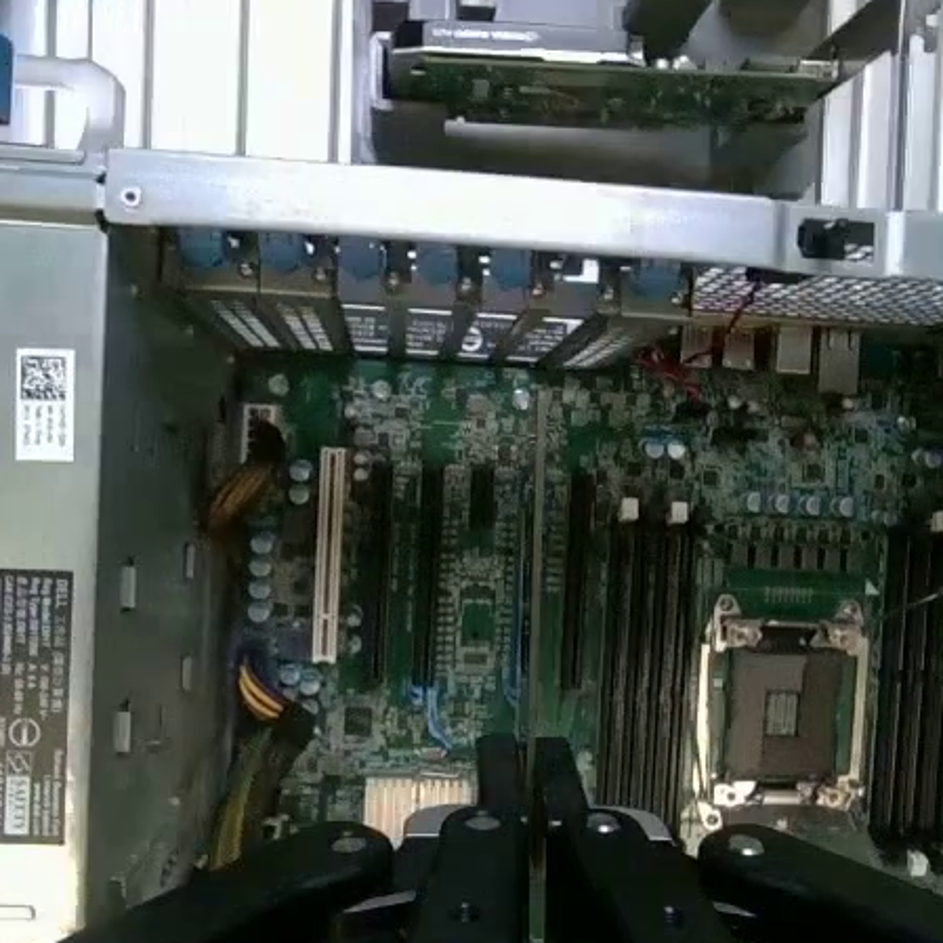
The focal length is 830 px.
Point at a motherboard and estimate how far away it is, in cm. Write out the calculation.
Pixel: (626, 563)
Edges: (235, 604), (886, 588)
Apparent span = √((886 − 235)² + (604 − 588)²) = 651 px
True span ≈ 28.1 cm
Depth = focal length × true span / apparent span = 830 × 28.1 / 651 = 35.8 cm
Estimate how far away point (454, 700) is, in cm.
35.0
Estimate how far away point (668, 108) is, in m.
0.318
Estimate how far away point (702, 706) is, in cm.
35.6
